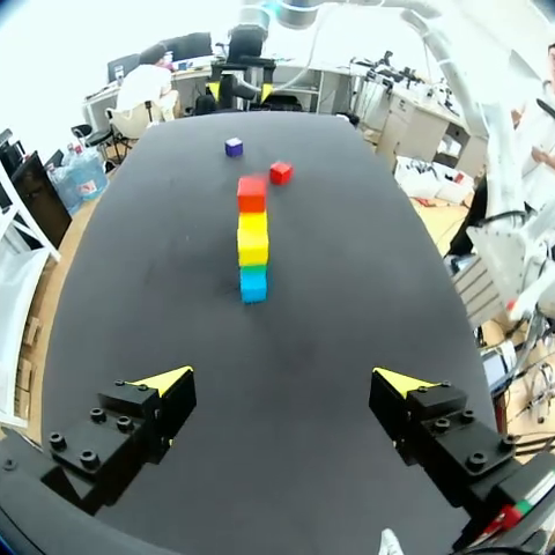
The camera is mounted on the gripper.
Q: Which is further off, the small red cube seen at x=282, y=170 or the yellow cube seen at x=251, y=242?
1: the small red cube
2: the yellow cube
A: 1: the small red cube
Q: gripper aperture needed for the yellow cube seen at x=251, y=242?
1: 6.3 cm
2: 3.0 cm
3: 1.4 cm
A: 2: 3.0 cm
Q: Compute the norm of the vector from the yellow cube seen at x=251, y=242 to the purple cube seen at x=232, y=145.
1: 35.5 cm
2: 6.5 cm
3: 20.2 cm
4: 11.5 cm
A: 1: 35.5 cm
